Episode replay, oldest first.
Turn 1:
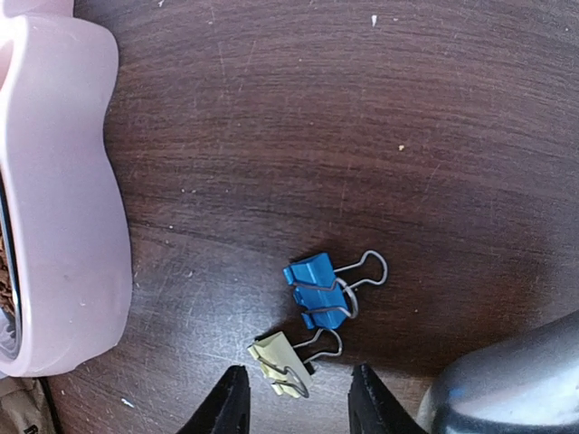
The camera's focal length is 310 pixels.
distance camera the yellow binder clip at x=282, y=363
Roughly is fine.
11 cm.
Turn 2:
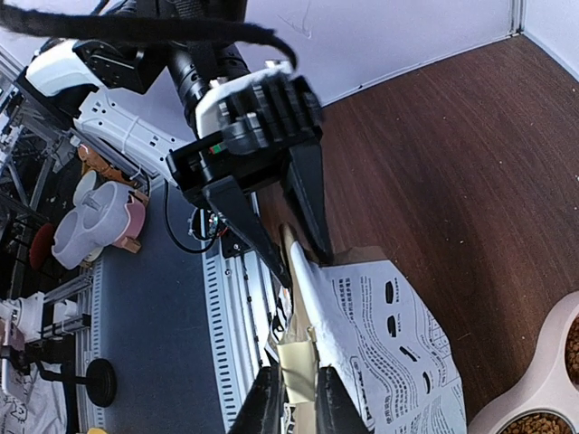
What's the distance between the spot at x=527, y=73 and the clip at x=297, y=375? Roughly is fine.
approx 67 cm
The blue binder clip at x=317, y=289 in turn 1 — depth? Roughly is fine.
Approximately 10 cm.
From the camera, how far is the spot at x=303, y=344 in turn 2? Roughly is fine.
I'd say 10 cm.
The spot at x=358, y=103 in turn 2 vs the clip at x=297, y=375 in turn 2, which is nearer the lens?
the clip at x=297, y=375 in turn 2
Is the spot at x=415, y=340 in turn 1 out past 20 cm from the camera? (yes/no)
No.
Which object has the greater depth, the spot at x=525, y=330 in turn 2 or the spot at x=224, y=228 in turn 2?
It's the spot at x=224, y=228 in turn 2.
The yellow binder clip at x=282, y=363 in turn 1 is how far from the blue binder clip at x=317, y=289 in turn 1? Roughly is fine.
Close to 4 cm.
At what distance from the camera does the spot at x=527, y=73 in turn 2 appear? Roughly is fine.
Roughly 44 cm from the viewpoint.
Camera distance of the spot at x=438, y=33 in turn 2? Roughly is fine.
The camera is 54 cm from the spot at x=438, y=33 in turn 2.
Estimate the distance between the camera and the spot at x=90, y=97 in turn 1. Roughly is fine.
The depth is 12 cm.
